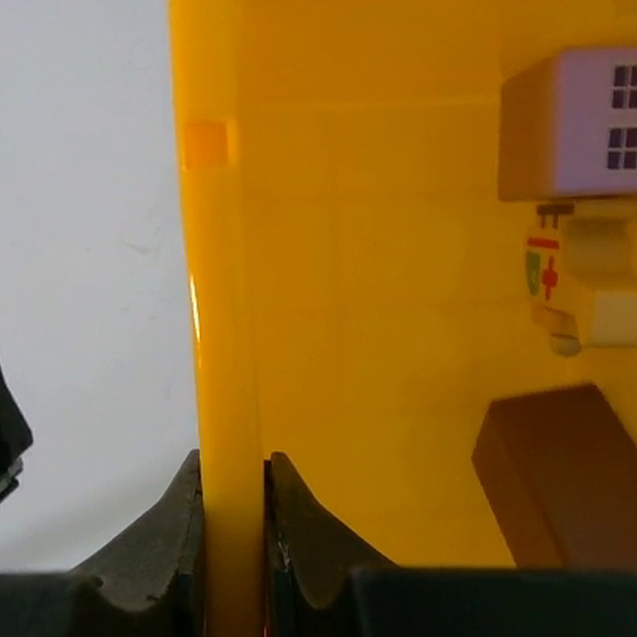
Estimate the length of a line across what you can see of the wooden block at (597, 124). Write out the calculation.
True span ≈ 4.1 cm
Opposite edges: (597, 47), (597, 198)
Apparent span = 198 - 47 = 151 px
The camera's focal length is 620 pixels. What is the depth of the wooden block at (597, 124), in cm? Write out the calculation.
Depth = focal length × true span / apparent span = 620 × 4.1 / 151 = 16.8 cm
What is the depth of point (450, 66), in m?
0.192
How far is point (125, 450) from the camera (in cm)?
71.2
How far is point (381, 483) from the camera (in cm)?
22.1
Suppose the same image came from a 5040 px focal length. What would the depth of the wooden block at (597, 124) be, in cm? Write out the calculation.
Depth = focal length × true span / apparent span = 5040 × 4.1 / 151 = 136.8 cm
